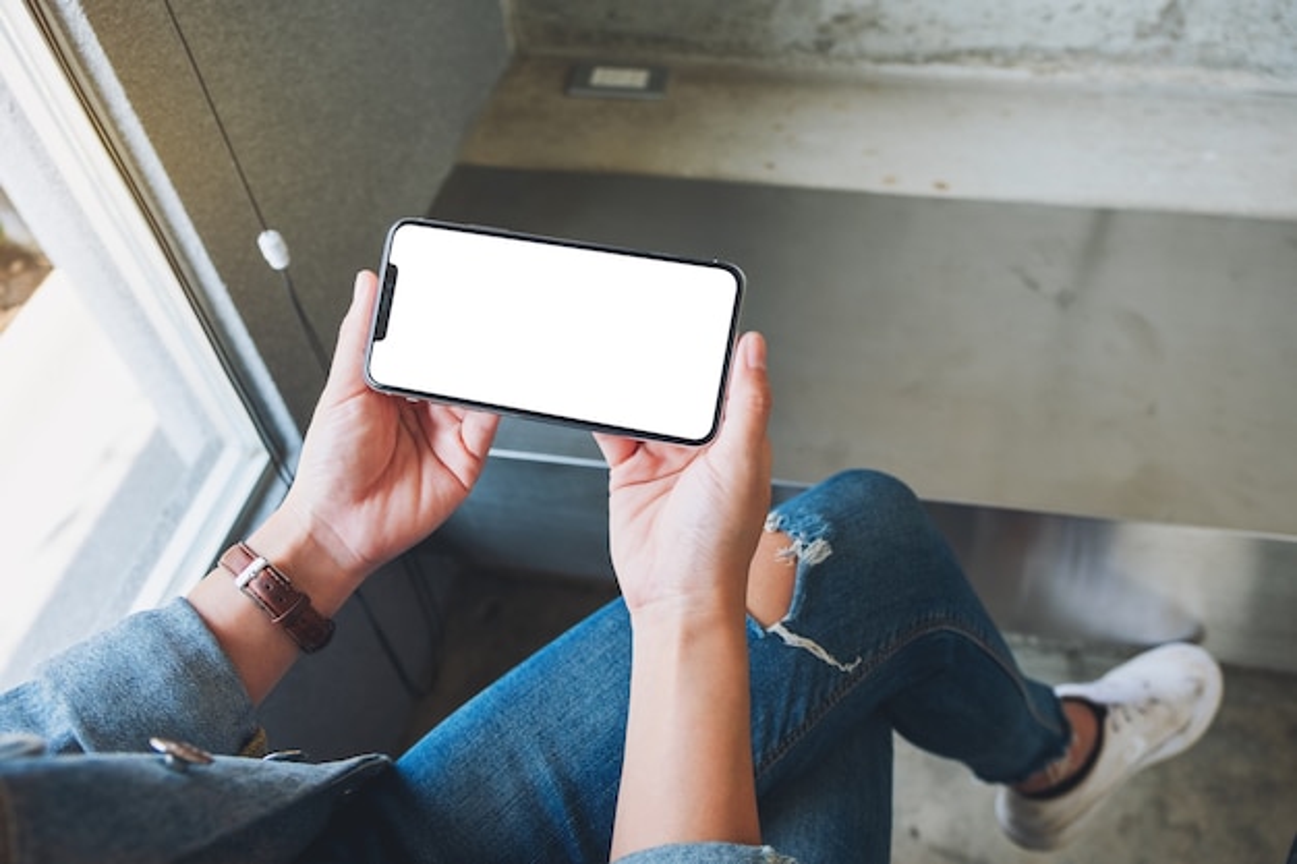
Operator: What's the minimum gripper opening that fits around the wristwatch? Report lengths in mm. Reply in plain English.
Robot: 17 mm wide.
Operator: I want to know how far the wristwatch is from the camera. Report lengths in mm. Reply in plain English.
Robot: Roughly 616 mm from the viewpoint.
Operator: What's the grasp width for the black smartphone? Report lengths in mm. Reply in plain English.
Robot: 81 mm, roughly.
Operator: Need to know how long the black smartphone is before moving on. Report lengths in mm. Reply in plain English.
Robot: Probably 159 mm.
